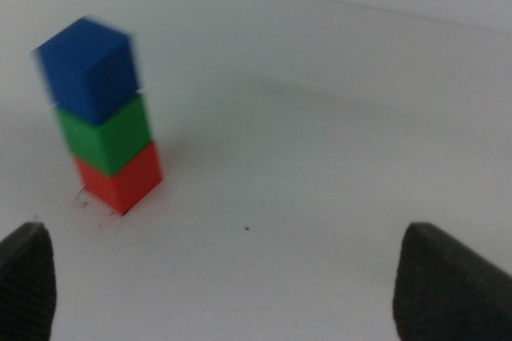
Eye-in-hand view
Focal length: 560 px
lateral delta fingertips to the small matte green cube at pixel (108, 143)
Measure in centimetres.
left 7.1 centimetres
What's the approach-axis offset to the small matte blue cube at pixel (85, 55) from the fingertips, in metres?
0.277 metres
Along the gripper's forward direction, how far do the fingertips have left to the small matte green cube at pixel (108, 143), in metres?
0.289 metres
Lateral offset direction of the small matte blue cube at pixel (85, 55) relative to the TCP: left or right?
left
